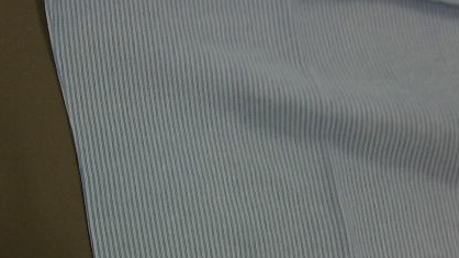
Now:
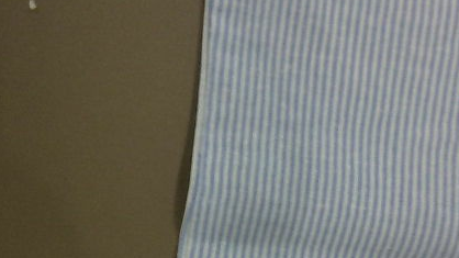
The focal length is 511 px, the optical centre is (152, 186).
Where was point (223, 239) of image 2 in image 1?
out of view
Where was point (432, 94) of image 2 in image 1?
out of view
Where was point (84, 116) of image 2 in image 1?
out of view
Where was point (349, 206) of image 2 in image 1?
out of view
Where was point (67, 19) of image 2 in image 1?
out of view
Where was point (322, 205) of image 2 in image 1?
out of view
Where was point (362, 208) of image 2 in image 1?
out of view
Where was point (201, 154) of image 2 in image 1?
out of view
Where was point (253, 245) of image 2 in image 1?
out of view
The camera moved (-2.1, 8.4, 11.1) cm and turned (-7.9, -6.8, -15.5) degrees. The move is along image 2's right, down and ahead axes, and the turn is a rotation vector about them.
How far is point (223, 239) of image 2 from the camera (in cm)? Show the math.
Match in image 1: out of view, so can't triangulate
Depth by eye ≈ 15.4 cm
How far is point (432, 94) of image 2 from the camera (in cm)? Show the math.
Match in image 1: out of view, so can't triangulate
Depth by eye ≈ 15.2 cm
